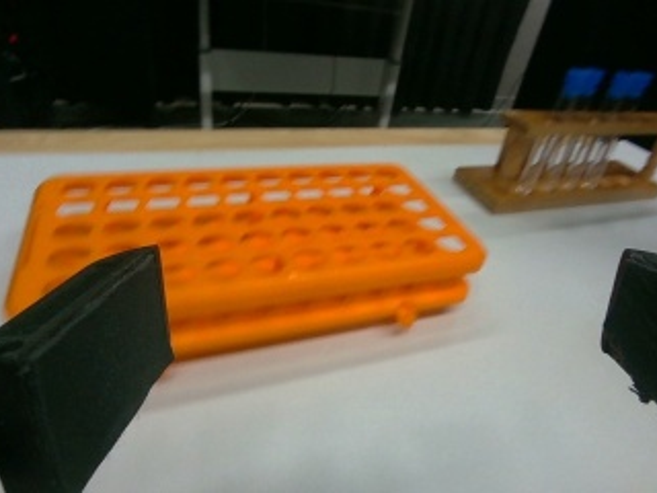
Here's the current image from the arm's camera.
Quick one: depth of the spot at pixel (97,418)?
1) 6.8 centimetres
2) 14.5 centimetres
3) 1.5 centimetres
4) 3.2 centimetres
1

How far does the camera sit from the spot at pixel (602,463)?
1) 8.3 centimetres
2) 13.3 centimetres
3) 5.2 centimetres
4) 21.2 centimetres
4

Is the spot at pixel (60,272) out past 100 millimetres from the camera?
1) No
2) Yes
2

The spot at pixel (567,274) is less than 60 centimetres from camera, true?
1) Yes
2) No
1

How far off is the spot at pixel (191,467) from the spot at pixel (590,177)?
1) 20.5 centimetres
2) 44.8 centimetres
2

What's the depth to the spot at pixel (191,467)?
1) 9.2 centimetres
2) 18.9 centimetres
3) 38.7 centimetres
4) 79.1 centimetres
2

